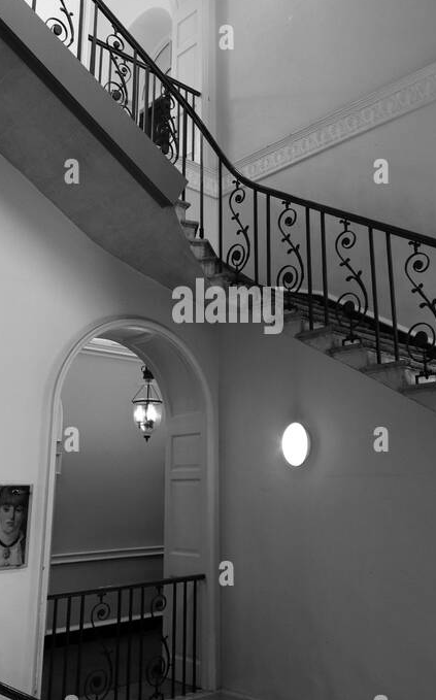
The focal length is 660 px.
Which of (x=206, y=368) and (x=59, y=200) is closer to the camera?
(x=59, y=200)

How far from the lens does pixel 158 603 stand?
7397mm

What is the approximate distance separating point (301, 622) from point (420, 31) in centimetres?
550

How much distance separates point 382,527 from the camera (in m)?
5.11

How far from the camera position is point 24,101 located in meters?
4.76

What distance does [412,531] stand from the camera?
16.1 ft

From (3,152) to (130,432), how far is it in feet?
17.3

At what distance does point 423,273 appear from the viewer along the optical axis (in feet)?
18.8

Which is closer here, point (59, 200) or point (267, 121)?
point (59, 200)

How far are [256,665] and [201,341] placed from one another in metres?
3.06

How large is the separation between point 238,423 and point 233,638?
199 cm

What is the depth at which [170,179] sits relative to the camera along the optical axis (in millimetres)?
5086

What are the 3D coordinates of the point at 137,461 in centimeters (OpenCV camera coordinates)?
(-119, 165, 980)

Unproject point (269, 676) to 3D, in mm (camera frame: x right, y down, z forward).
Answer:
(449, 2840, 5724)

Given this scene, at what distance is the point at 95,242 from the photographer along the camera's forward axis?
5864 mm

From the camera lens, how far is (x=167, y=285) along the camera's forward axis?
6298 millimetres

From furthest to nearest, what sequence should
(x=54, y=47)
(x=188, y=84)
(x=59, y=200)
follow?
(x=188, y=84), (x=59, y=200), (x=54, y=47)

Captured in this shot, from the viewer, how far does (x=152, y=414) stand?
772 centimetres

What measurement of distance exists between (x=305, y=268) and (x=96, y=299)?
2.38 meters

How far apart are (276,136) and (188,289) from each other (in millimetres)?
2424

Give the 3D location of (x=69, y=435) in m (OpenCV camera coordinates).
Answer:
(-1.87, 1.08, 8.35)

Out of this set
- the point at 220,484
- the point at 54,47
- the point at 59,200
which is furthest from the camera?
the point at 220,484

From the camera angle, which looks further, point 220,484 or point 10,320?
point 220,484
